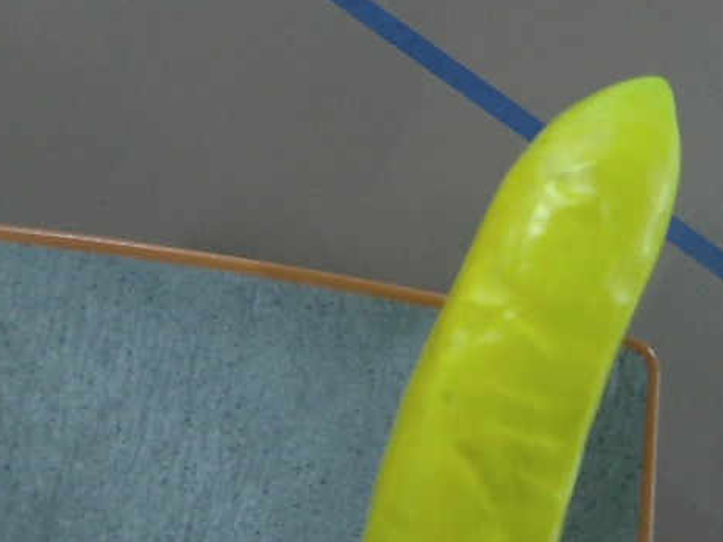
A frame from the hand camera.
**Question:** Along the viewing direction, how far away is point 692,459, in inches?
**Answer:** 10 in from the camera.

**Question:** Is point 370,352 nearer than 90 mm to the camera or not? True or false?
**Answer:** False.

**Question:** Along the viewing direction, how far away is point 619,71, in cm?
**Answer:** Depth: 28 cm.

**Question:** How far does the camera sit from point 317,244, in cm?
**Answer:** Roughly 26 cm from the viewpoint.

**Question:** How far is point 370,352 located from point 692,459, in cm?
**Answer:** Straight line: 14 cm.

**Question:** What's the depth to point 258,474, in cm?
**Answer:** Roughly 21 cm from the viewpoint.

